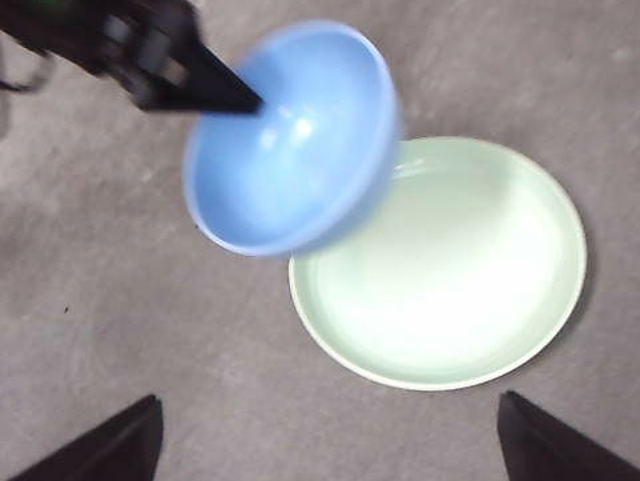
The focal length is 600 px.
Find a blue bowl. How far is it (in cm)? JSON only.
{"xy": [285, 177], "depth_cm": 40.2}
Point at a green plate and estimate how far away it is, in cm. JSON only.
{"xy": [459, 280], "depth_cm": 42.6}
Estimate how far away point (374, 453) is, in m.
0.38
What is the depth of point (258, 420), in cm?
40.6
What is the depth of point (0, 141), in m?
0.60
